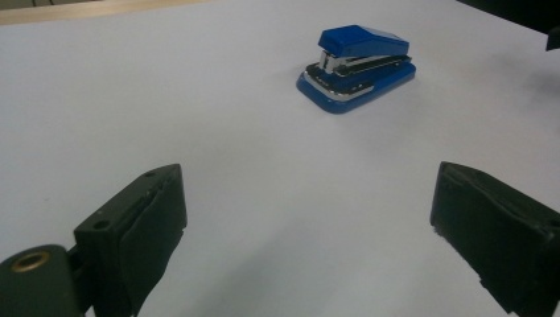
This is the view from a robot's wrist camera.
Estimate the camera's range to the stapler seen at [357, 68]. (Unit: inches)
About 9.9 inches.
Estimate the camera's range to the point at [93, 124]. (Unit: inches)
About 7.9 inches.
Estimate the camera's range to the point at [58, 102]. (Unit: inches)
About 8.3 inches.
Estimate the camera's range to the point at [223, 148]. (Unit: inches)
About 7.9 inches.
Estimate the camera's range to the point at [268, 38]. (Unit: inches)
About 12.8 inches.
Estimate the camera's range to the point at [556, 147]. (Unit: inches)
About 10.1 inches.
